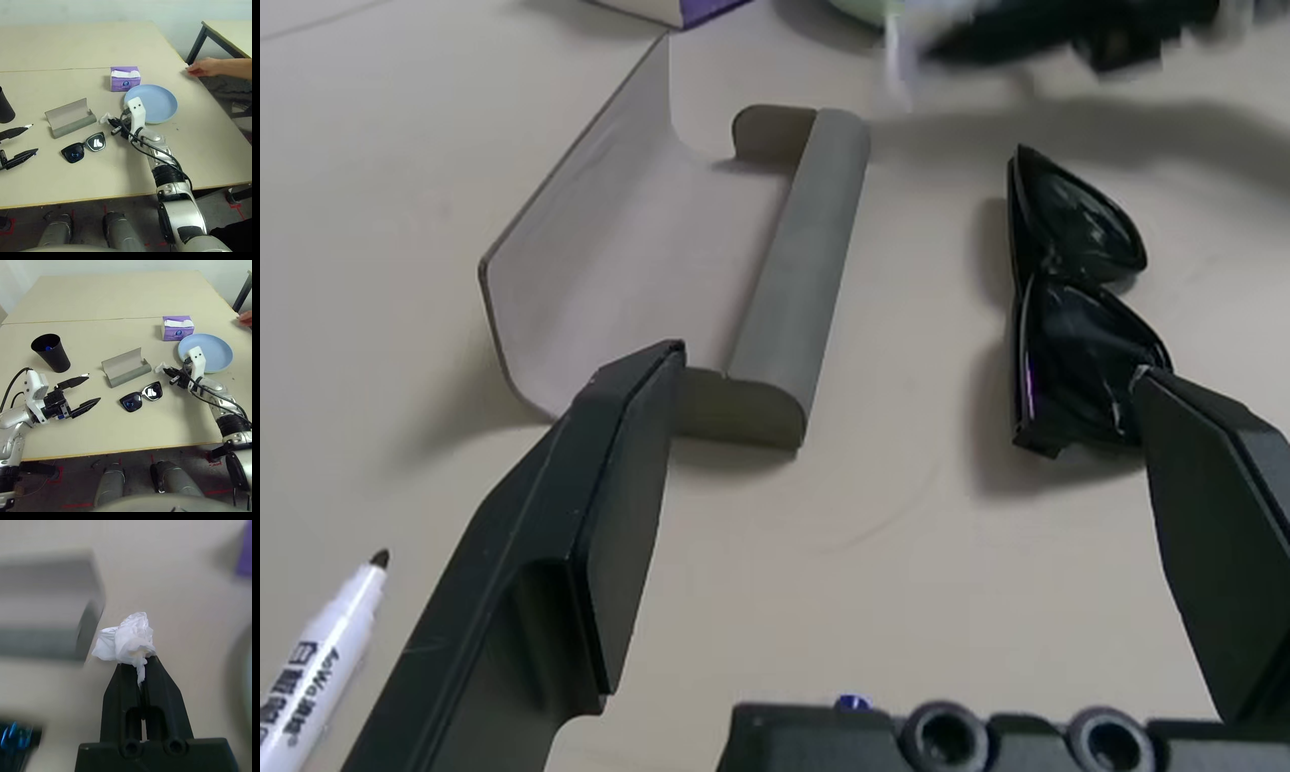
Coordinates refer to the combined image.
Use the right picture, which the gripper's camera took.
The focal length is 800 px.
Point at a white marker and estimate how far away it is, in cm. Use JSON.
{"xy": [298, 702], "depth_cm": 16.3}
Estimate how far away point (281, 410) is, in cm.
23.6
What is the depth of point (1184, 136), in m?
0.362
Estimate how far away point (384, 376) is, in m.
0.247
